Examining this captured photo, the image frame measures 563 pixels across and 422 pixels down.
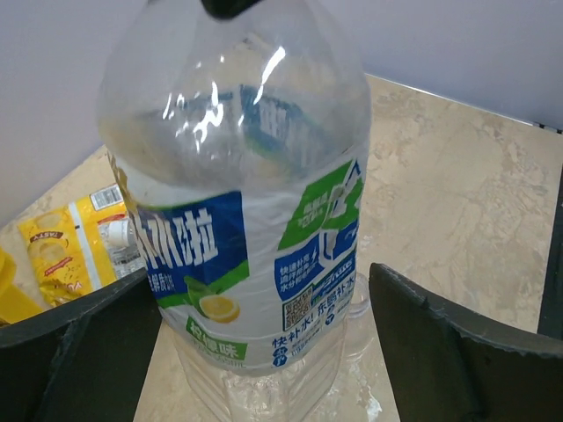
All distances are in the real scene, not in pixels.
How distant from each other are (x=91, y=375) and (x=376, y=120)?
0.61 metres

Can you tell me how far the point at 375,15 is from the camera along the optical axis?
659mm

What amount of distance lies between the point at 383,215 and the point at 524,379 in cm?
45.6

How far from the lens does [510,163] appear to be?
56.0 cm

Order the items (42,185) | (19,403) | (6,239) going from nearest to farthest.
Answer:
(19,403) < (6,239) < (42,185)

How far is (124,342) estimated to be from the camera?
0.336ft

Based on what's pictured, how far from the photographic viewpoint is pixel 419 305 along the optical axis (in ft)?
0.32

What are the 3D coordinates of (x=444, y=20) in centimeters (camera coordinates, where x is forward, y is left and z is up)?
(60.4, -28.1, 34.4)

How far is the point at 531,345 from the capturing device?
6.4cm

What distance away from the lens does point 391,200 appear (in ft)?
1.70

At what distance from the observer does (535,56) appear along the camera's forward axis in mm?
574

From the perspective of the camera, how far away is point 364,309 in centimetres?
42.4

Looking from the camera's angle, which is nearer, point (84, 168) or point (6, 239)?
point (6, 239)

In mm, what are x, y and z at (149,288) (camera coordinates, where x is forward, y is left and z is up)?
(118, 48, -26)

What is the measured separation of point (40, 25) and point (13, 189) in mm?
232

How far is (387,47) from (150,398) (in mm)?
720

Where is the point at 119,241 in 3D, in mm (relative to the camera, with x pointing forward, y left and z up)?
(398, 196, -32)

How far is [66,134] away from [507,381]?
63.3 cm

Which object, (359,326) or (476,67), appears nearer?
(359,326)

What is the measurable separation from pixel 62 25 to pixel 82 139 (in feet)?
0.56

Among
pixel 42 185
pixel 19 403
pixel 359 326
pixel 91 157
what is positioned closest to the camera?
pixel 19 403

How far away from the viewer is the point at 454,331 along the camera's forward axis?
80 mm
